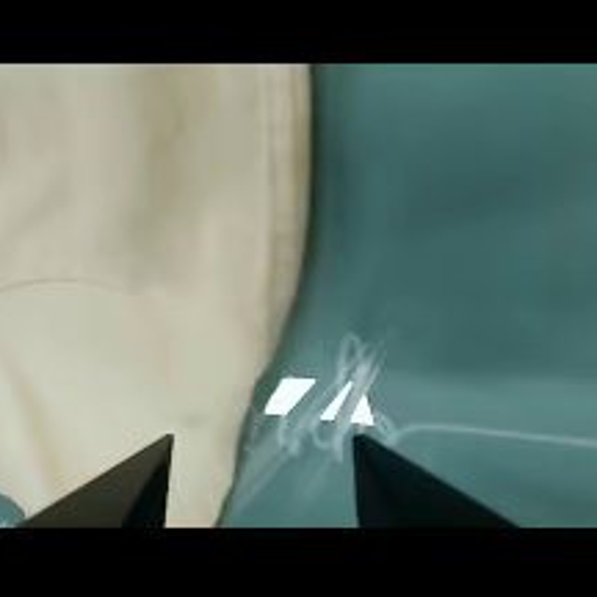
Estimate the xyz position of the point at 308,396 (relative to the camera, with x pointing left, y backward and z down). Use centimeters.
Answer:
(-0.3, -20.2, 3.1)

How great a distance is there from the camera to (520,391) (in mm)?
164

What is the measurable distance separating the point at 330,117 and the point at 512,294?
6.0cm

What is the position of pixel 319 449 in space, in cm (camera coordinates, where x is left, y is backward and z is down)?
(-0.7, -21.1, 5.1)

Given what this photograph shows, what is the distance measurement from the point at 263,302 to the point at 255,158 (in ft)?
0.147

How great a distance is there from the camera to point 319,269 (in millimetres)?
177

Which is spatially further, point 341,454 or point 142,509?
point 341,454

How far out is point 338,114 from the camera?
153 millimetres

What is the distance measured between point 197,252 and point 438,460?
96 mm

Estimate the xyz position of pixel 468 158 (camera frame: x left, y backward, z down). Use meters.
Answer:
(-0.037, -0.143, -0.030)

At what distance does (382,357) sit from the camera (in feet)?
0.592

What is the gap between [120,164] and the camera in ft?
0.640

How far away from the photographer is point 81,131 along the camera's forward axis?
19.7 cm

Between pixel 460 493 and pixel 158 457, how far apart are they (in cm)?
7.9

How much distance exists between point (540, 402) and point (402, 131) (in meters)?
0.075

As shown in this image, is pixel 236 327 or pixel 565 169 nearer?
pixel 565 169

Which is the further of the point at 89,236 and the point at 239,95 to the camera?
the point at 89,236

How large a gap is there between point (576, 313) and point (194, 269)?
0.110 meters

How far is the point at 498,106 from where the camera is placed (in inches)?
5.32

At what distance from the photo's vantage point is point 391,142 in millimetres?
149

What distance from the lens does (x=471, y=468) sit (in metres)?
0.183
